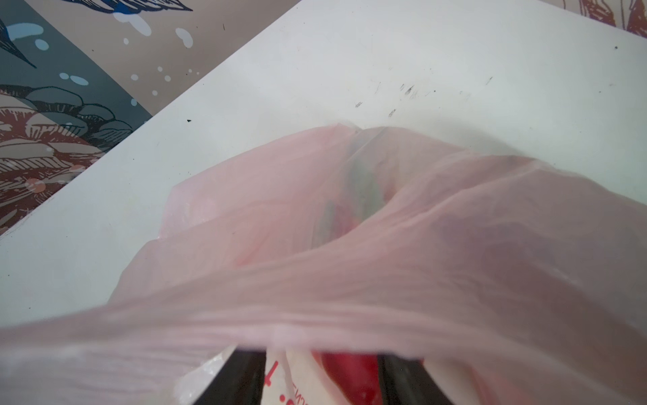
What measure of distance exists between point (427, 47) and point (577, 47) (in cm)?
16.5

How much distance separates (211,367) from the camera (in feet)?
0.639

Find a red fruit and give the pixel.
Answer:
[349, 375]

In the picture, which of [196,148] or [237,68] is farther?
[237,68]

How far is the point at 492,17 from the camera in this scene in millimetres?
297

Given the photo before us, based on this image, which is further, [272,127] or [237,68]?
[237,68]

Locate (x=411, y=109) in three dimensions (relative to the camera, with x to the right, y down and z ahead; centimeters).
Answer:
(10.2, -9.6, 26.1)

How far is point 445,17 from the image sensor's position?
1.008ft

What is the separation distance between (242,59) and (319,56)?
0.113 metres

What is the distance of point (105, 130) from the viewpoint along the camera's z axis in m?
0.341

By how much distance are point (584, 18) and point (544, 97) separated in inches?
5.39

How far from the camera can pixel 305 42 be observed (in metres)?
0.324

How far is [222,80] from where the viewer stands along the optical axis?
317 mm

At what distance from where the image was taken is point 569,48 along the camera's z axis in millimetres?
264

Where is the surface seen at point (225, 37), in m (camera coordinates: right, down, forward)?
(-0.163, -0.255, 0.382)

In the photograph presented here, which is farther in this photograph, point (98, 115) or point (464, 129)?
point (98, 115)

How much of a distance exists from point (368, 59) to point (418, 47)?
6.5cm

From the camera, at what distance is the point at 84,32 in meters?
0.270
